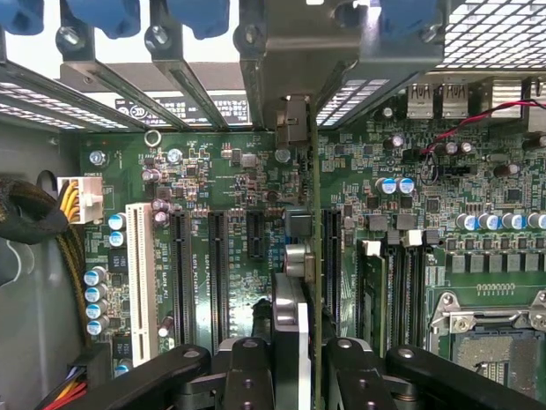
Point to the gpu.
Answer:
[316, 211]

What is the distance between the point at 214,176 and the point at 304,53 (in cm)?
11.6

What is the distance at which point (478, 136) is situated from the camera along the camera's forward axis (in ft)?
0.623

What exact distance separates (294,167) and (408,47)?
113 millimetres

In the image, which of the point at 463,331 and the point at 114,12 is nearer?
the point at 114,12

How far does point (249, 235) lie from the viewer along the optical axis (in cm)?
18.6

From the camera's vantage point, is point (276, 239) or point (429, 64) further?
point (276, 239)

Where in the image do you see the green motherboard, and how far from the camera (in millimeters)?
(210, 167), 188 millimeters

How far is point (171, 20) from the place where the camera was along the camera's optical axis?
0.248ft

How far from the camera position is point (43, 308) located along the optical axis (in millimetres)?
166

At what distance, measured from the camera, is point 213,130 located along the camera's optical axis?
18.3 cm

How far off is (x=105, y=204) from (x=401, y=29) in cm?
16.9

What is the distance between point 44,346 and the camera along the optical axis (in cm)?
16.5

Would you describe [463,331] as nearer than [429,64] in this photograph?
No

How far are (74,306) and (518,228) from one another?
0.247 metres

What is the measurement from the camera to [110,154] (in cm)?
18.6

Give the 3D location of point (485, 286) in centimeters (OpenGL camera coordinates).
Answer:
(12.1, -4.6, -19.6)

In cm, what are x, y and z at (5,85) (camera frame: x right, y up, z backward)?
(-7.5, 3.3, -9.5)

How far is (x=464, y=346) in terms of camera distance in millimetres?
196
